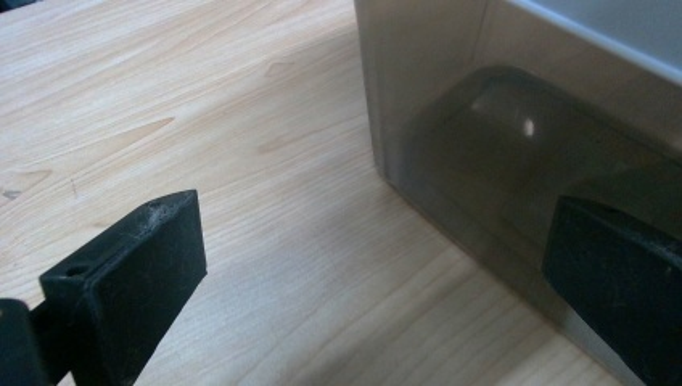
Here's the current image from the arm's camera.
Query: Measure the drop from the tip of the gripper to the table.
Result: The tips are 52 millimetres up.
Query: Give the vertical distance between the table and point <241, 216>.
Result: Its height is 0 millimetres.
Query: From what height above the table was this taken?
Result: It's 153 millimetres up.
